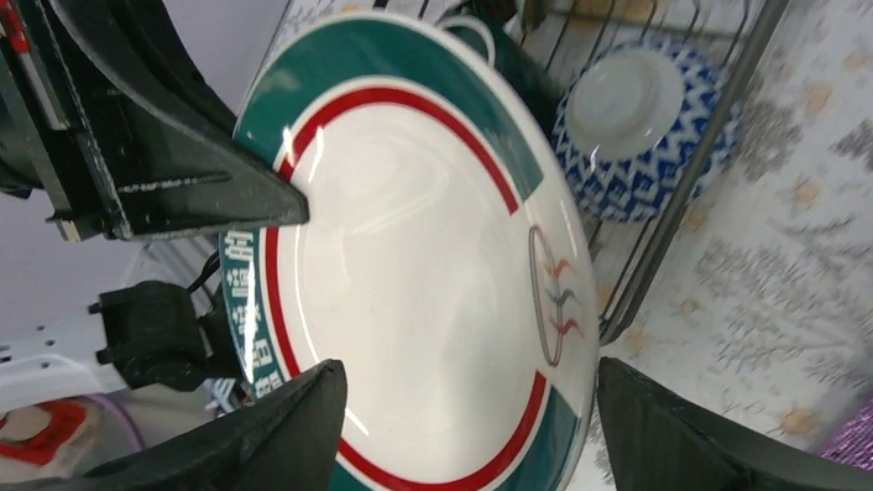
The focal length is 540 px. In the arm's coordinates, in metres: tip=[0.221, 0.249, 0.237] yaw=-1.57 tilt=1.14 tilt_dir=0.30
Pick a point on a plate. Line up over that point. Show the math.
Plate: at (430, 285)
Spot straight below the gripper: (516, 371)
Gap right in the picture ≈ -0.038 m
Gap up in the picture ≈ 0.033 m
Picture right, in the arm's axes = (cos(yaw), sin(yaw)) = (cos(-1.57), sin(-1.57)) = (0.001, -1.000)
Picture up, in the arm's axes = (-sin(yaw), cos(yaw)) = (1.000, 0.001)
Move = gap right × picture right + gap up × picture up = -0.038 × (0.001, -1.000) + 0.033 × (1.000, 0.001) = (0.033, 0.038) m
Target = tip + move = (0.221, 0.249) + (0.033, 0.038) = (0.254, 0.287) m
Distance to move = √(0.033² + 0.038²) = 0.050 m
Lined up to begin with (within 0.02 m)? 0.050 ≥ 0.02, so no
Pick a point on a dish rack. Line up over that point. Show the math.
Dish rack: at (627, 246)
Spot straight below the gripper: (516, 371)
Gap right in the picture ≈ -0.024 m, ignoring height (the point only appears right of the landing spot because of the viewpoint)
Gap up in the picture ≈ 0.093 m
Picture right, in the arm's axes = (cos(yaw), sin(yaw)) = (cos(-1.57), sin(-1.57)) = (0.001, -1.000)
Picture up, in the arm's axes = (-sin(yaw), cos(yaw)) = (1.000, 0.001)
Move = gap right × picture right + gap up × picture up = -0.024 × (0.001, -1.000) + 0.093 × (1.000, 0.001) = (0.093, 0.024) m
Target = tip + move = (0.221, 0.249) + (0.093, 0.024) = (0.314, 0.273) m
Distance to move = √(0.093² + 0.024²) = 0.096 m
Lined up to begin with (within 0.02 m)? 0.096 ≥ 0.02, so no
